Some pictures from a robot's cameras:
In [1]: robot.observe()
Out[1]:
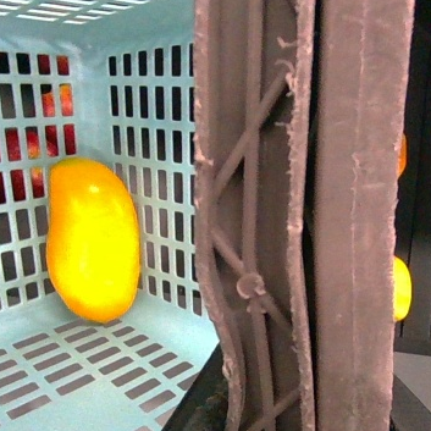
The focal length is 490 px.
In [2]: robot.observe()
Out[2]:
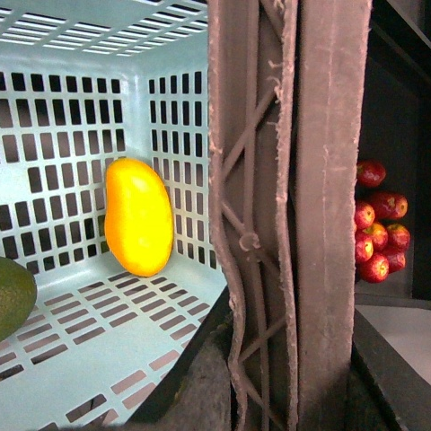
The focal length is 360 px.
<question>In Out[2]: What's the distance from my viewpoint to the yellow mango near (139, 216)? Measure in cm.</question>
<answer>31.2</answer>
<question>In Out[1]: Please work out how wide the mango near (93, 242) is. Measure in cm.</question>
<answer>6.2</answer>
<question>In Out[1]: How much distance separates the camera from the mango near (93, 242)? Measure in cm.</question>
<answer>32.2</answer>
